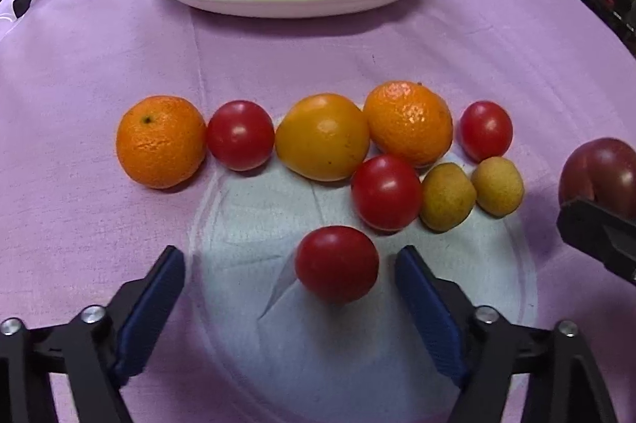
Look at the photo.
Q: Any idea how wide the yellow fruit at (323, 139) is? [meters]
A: 0.035
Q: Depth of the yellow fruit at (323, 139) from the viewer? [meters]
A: 0.121
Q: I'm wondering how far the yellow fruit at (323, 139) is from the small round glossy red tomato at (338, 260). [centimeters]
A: 4.6
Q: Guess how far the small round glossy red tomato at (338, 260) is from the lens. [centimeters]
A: 10.2
